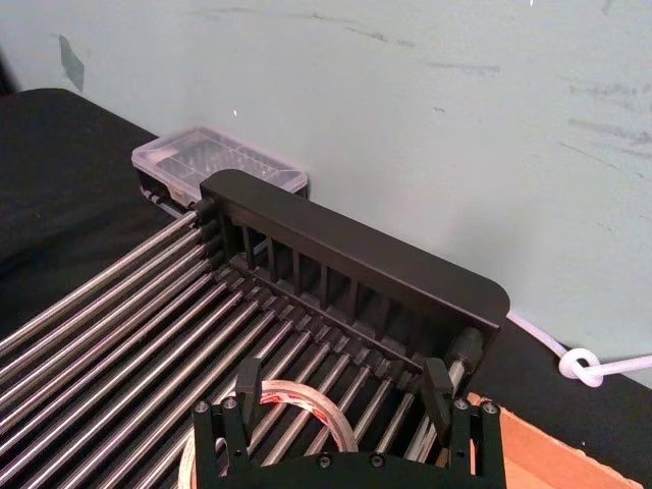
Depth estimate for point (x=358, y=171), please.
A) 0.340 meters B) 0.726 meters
A)
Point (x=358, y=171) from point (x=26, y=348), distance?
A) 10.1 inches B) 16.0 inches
A)
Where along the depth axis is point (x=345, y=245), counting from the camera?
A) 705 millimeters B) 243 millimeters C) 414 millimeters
B)
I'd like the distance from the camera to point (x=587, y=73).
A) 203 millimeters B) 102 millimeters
A)
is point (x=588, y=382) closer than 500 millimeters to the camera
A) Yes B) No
A)
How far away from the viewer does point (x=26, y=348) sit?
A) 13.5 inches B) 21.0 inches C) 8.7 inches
C)
